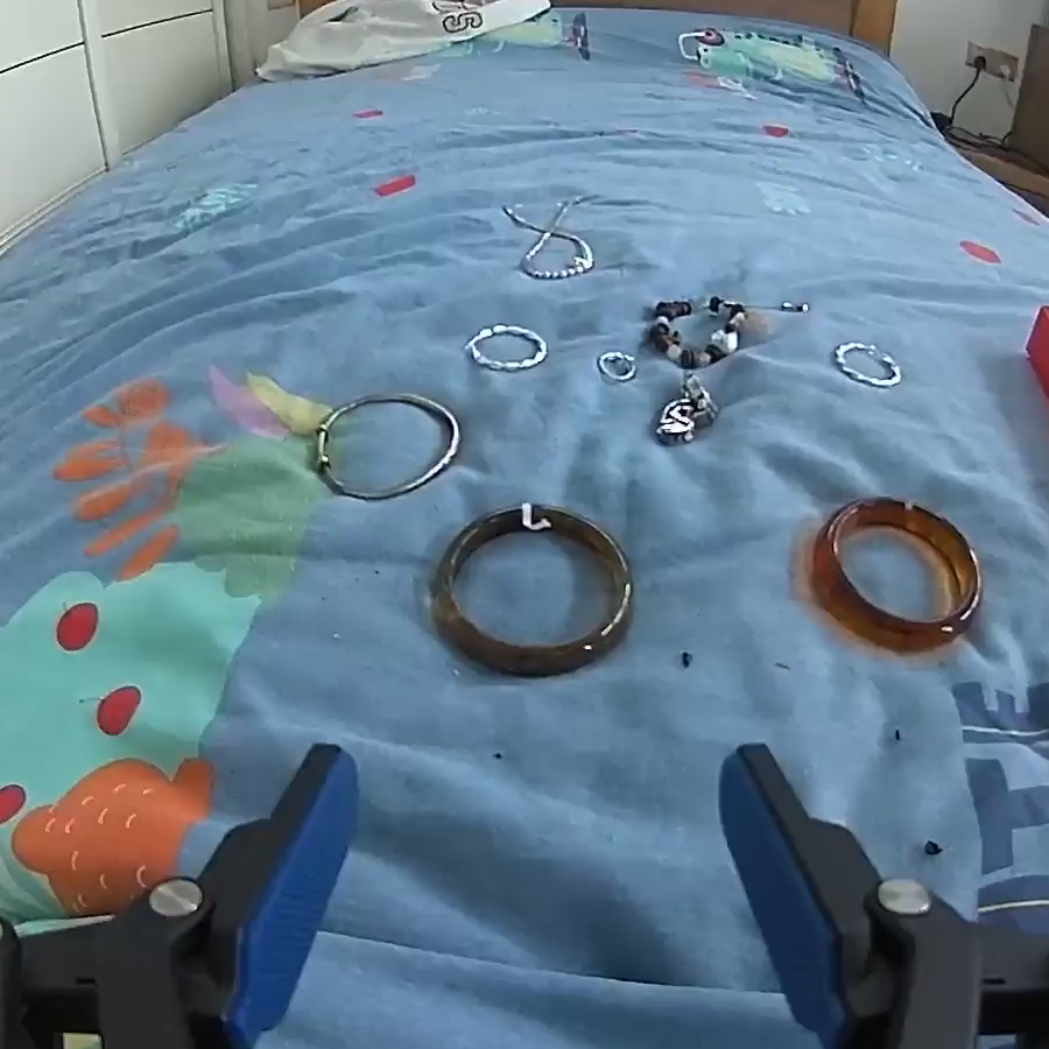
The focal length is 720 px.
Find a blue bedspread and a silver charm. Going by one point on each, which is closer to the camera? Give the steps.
Blue bedspread: pixel (48, 617), depth ~ 25.9 cm
Silver charm: pixel (476, 349), depth ~ 37.2 cm
Compare the depths: 25.9 < 37.2
Closer: blue bedspread
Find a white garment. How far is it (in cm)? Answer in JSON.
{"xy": [398, 22], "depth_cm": 114.5}
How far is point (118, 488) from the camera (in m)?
0.307
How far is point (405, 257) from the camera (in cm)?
44.2
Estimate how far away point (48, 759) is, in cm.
21.4
